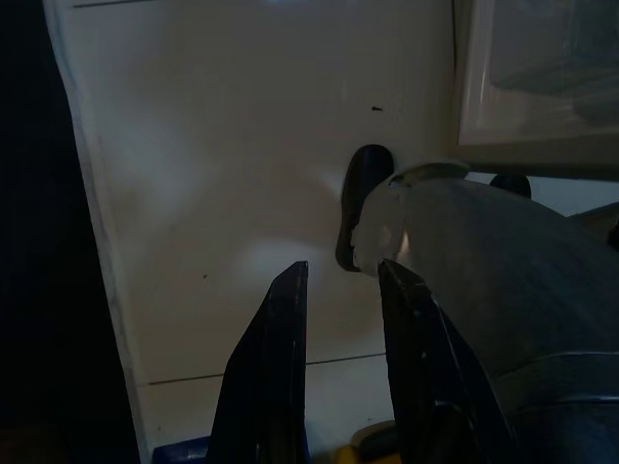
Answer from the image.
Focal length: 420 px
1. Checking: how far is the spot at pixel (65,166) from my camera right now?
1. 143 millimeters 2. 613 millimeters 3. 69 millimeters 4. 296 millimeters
2. 613 millimeters
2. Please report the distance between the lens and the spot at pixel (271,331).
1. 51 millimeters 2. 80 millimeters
2. 80 millimeters
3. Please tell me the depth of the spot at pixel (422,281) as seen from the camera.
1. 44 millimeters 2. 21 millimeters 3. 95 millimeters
3. 95 millimeters
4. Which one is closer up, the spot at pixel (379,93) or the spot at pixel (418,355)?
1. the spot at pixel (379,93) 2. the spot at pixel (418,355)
2. the spot at pixel (418,355)
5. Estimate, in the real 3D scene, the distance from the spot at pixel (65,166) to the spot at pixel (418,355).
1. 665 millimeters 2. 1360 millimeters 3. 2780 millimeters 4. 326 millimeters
1. 665 millimeters
